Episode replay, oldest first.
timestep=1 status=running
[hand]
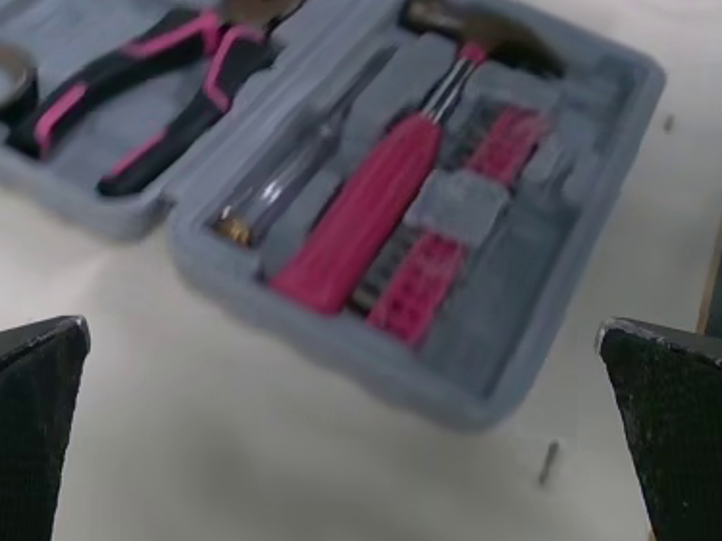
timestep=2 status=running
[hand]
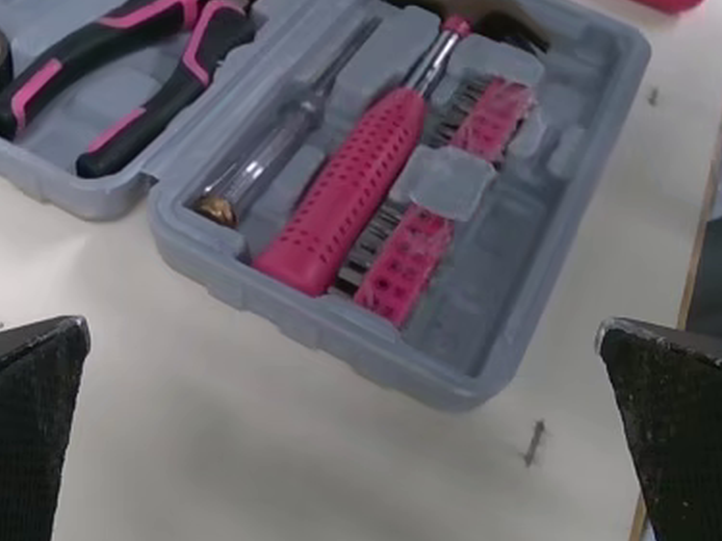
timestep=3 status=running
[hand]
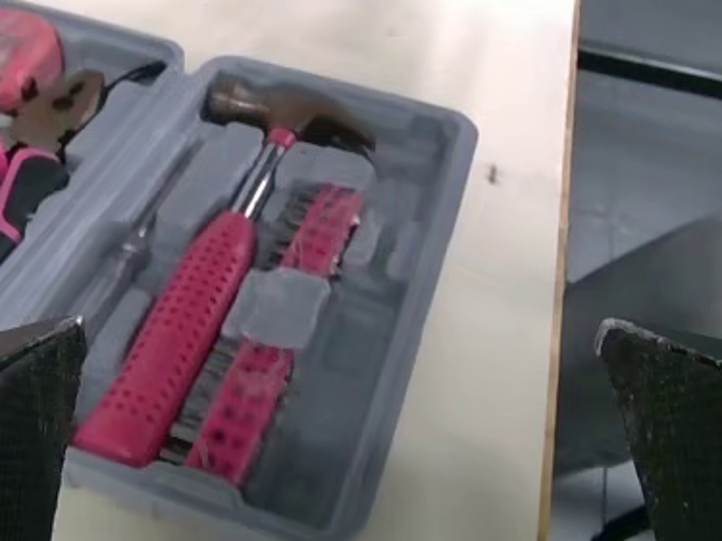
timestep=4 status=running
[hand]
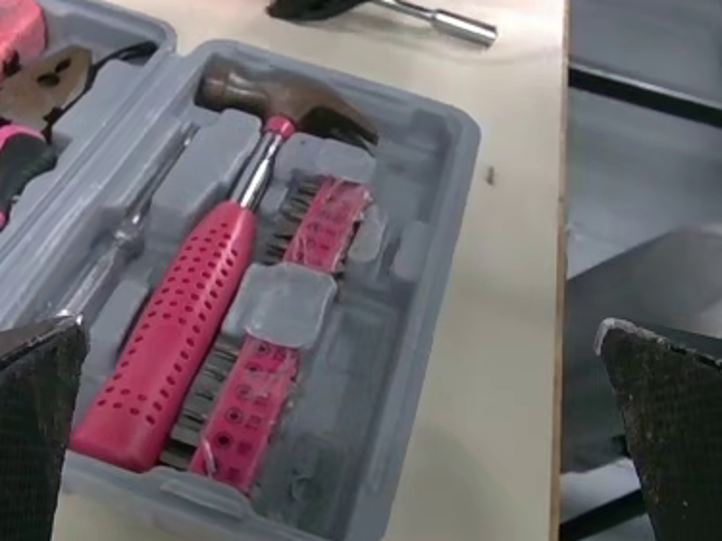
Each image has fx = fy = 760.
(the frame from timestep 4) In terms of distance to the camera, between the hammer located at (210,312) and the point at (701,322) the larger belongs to the point at (701,322).
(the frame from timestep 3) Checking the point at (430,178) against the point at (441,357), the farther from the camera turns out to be the point at (430,178).
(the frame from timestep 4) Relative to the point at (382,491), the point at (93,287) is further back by 2.8 centimeters.
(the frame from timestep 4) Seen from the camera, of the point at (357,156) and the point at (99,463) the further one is the point at (357,156).
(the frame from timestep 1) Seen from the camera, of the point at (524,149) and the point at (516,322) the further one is the point at (524,149).
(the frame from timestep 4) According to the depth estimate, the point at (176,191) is 24.9 centimeters from the camera.
